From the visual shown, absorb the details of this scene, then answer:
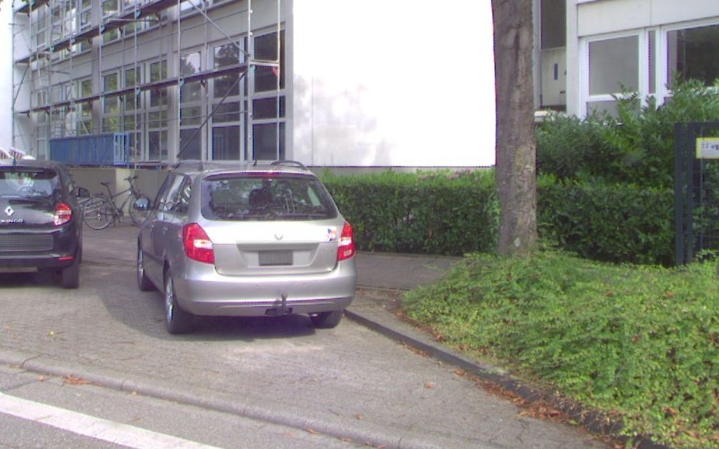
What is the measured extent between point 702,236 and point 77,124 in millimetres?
20449

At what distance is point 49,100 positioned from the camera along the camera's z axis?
25.9 meters

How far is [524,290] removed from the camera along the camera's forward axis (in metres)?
6.70

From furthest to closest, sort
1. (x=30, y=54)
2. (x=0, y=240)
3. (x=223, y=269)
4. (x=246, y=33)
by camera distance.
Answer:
(x=30, y=54) > (x=246, y=33) > (x=0, y=240) > (x=223, y=269)

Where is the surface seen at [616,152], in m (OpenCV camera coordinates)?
(3.77, -1.07, 11.96)

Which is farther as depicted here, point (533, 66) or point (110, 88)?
point (110, 88)

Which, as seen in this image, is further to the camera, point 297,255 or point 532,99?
point 532,99

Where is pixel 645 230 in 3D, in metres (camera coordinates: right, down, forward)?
(3.77, 0.04, 10.95)

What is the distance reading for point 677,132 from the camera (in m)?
11.4

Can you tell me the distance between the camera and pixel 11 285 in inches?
347

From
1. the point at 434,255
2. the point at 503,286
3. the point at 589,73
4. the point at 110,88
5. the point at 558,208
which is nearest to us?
the point at 503,286

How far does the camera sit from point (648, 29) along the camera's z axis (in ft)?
56.4

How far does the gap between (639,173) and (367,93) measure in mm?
6580

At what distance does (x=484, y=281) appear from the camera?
7.13m

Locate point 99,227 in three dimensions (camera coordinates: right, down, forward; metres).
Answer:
(-5.60, 0.09, 15.46)

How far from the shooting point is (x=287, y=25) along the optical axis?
602 inches

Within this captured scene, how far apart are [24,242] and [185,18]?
11694 millimetres

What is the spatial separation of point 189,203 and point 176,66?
13.9 meters

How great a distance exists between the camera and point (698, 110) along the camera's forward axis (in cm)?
1237

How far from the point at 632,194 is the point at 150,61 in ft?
46.1

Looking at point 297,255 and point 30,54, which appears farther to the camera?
point 30,54

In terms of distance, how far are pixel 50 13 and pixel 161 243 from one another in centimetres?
2418

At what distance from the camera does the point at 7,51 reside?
1101 inches
